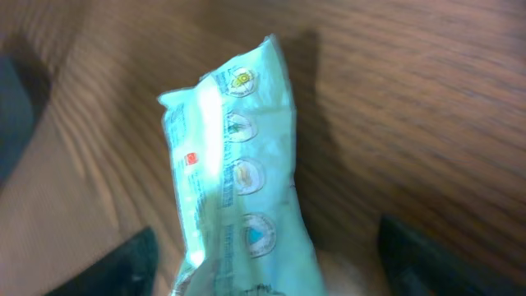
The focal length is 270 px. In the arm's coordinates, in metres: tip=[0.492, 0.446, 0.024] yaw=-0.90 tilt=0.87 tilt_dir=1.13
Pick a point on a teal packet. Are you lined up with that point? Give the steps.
Teal packet: pixel (228, 118)
Where the gripper would land if lowered straight down: (260, 244)
Offset right in the image: about -0.006 m
Offset up in the image: about 0.044 m
Image right, in the arm's axes = (cos(yaw), sin(yaw)) = (cos(-0.90), sin(-0.90)) = (0.622, -0.783)
Image up, in the arm's axes = (-sin(yaw), cos(yaw)) = (0.783, 0.622)
Move = offset right * image right + offset up * image up = -0.006 * (0.622, -0.783) + 0.044 * (0.783, 0.622) = (0.031, 0.032) m
Target = tip + move = (0.492, 0.446) + (0.031, 0.032) = (0.523, 0.478) m
Length of the move = sqrt(0.031^2 + 0.032^2) = 0.045 m
Lined up (within 0.02 m)? 0.045 >= 0.02, so no
